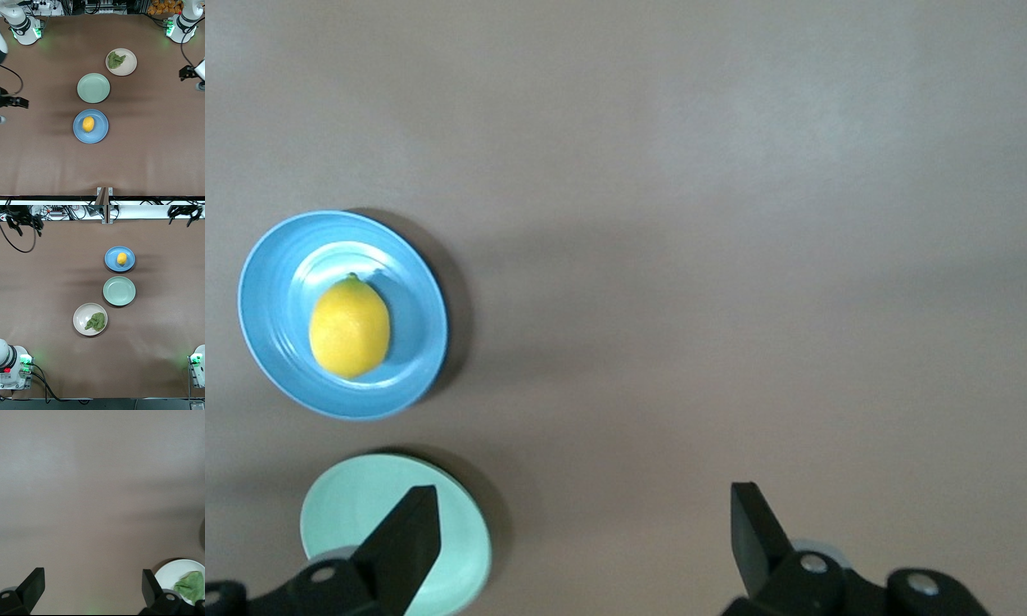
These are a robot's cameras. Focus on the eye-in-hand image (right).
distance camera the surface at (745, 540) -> Approx. 13.1 centimetres
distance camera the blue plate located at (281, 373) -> Approx. 48.2 centimetres
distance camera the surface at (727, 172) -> Approx. 42.3 centimetres
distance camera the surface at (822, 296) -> Approx. 44.0 centimetres
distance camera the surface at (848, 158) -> Approx. 41.2 centimetres
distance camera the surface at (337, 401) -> Approx. 48.7 centimetres
